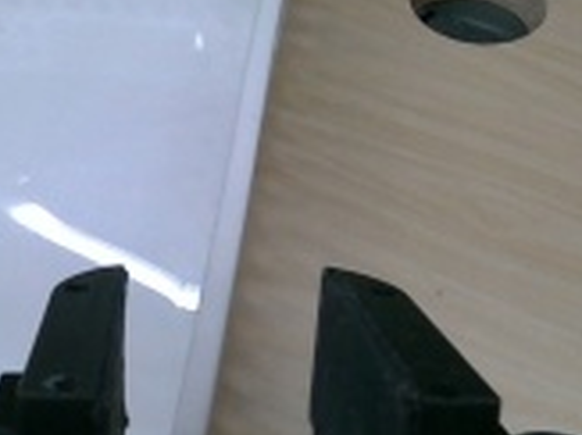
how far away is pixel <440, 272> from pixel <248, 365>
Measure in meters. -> They're about 0.065 meters apart.
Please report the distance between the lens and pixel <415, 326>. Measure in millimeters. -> Roughly 86 millimeters from the viewpoint.
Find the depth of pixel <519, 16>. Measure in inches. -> Its depth is about 13.1 inches.
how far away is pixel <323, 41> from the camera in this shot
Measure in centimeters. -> Around 29.9 centimeters.
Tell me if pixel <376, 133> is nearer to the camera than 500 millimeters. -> yes
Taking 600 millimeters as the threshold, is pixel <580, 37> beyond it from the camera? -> no
